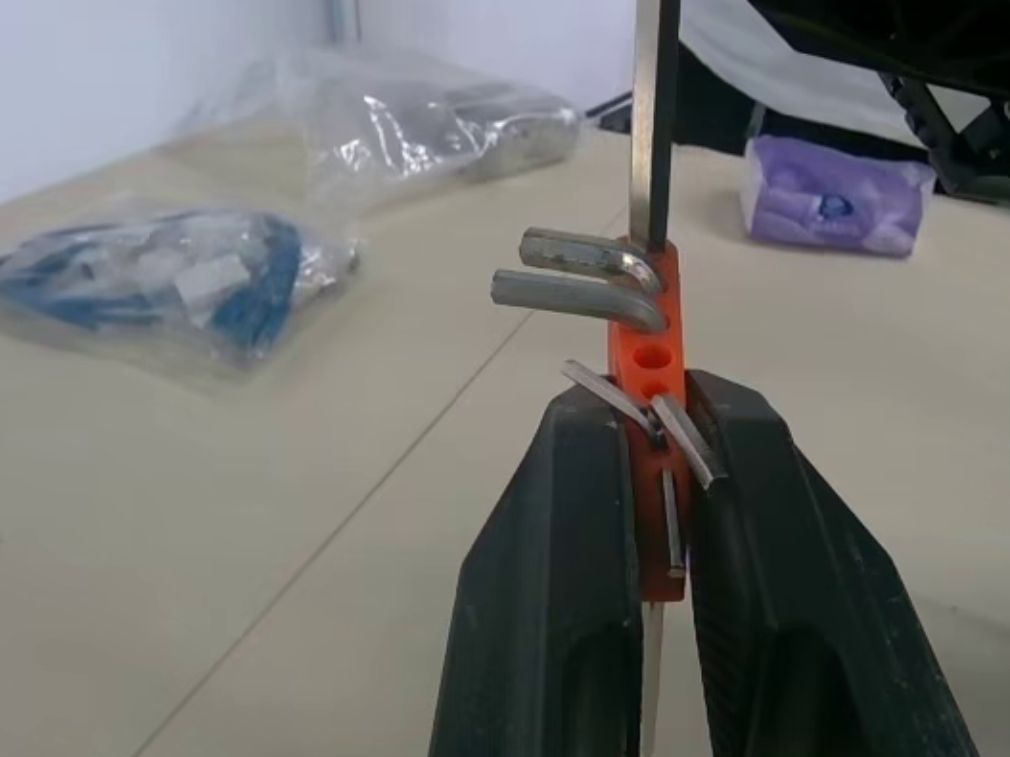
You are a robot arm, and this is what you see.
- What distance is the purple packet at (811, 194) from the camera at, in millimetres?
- 558mm
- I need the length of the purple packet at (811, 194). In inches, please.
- 5.1in
